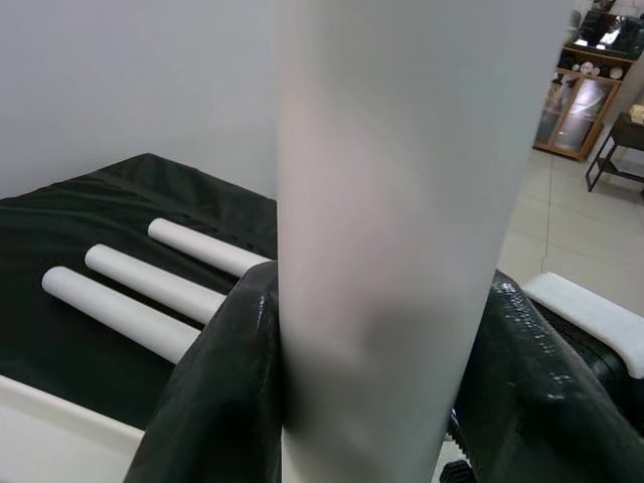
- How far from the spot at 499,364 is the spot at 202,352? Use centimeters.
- Roughly 4.6 cm in a straight line.
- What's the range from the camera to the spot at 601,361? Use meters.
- 0.115 m or so.
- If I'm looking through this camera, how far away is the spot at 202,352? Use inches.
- Roughly 2.5 in from the viewpoint.
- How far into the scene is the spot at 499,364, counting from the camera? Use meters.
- Its depth is about 0.064 m.
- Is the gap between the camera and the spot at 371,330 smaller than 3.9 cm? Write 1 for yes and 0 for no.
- 0
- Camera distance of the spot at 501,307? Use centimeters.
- About 6.6 cm.
